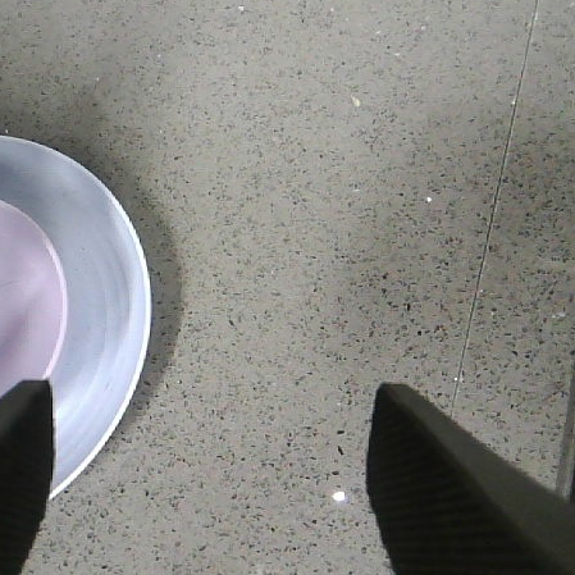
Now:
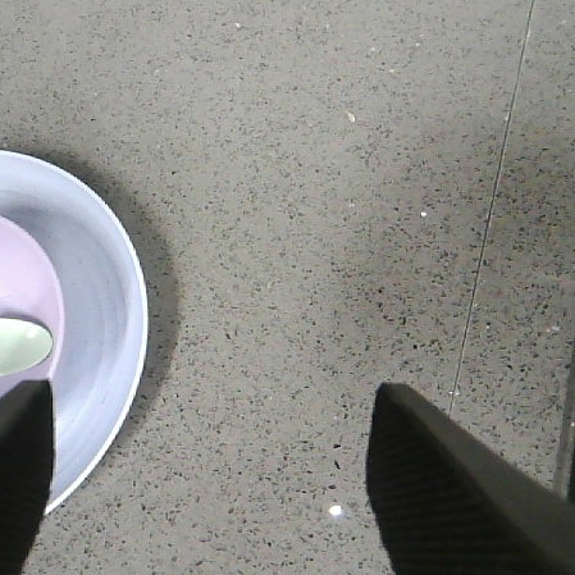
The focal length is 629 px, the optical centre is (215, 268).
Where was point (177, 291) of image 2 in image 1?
[180, 277]
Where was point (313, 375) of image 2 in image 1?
[316, 362]
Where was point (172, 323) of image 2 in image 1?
[175, 309]
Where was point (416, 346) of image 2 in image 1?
[421, 332]
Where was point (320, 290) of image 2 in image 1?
[324, 276]
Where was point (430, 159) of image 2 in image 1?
[436, 144]
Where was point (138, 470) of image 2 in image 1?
[142, 456]
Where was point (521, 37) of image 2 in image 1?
[529, 20]
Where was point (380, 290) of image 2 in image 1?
[385, 276]
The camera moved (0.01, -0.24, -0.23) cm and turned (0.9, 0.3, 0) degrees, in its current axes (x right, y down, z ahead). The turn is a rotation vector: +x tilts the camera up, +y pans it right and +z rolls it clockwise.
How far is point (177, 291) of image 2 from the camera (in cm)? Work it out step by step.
In image 1: (180, 277)
Lens distortion: small
With the camera's turn undone = (180, 277) rotated by (-0.9, -0.3, 0) degrees = (177, 287)
Shift in y = 287 - 291 = -4 px, too small to triangulate
Estimated depth ≈ 37.2 cm
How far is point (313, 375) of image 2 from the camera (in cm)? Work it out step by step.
In image 1: (316, 362)
Lens distortion: small
With the camera's turn undone = (316, 362) rotated by (-0.9, -0.3, 0) degrees = (313, 372)
Shift in y = 372 - 375 = -3 px, too small to triangulate
Estimated depth ≈ 34.6 cm
